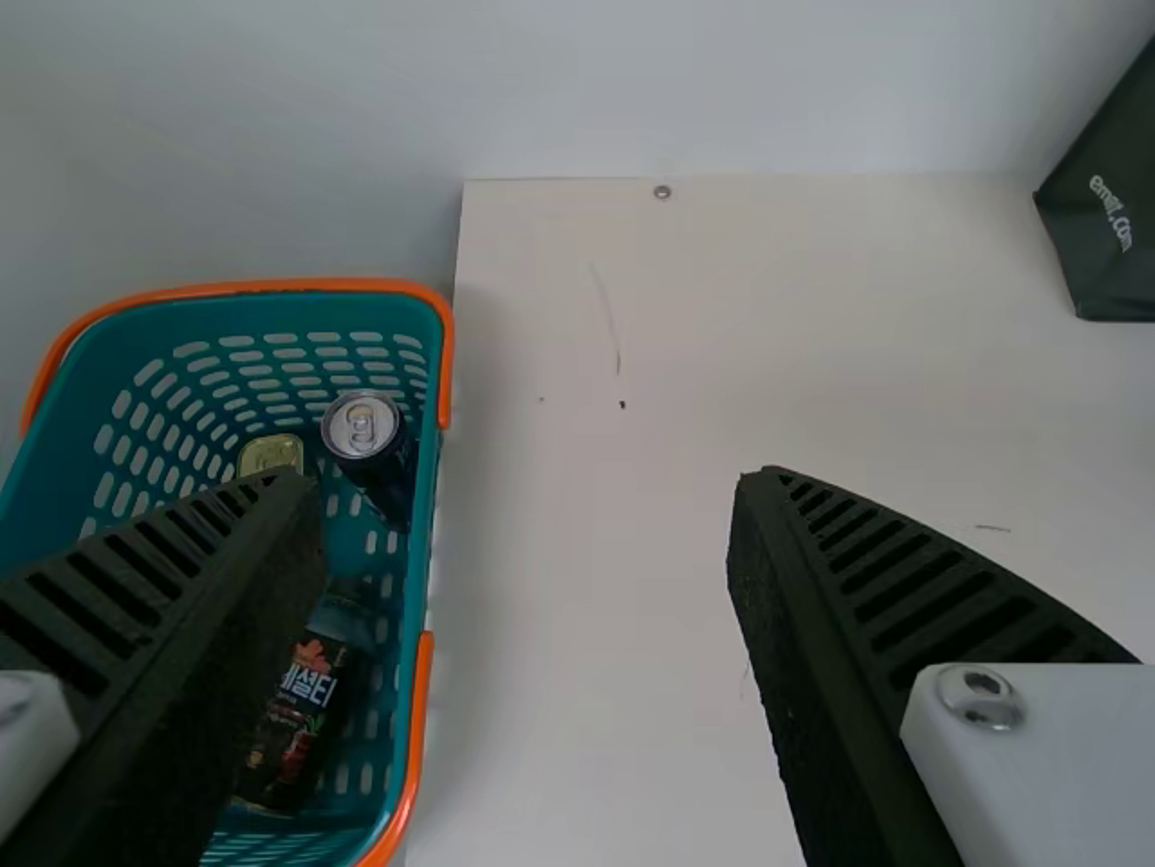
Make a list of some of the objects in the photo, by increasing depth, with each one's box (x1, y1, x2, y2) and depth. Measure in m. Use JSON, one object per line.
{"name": "dark beverage can", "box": [235, 596, 374, 815], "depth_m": 0.483}
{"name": "dark beverage can", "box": [321, 390, 417, 533], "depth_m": 0.483}
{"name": "black bag", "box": [1034, 40, 1155, 322], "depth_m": 0.505}
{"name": "teal plastic basket", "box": [0, 278, 453, 867], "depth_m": 0.525}
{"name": "gold can", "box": [238, 434, 305, 477], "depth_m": 0.592}

